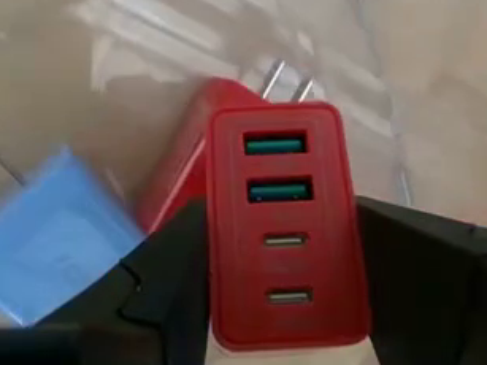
**Could you tell me the width of the red charger block @ (275,224)? Report lengths in meters.**
0.03 meters

**Can you estimate how long the red charger block @ (275,224) is? Report lengths in meters.**
0.04 meters

**Checking: how far is the red charger block @ (275,224) from my camera right now? Report lengths in meters.**
0.09 meters

**Guess how far the light-blue charger block @ (40,254) is from the lens. Report lengths in meters.**
0.15 meters

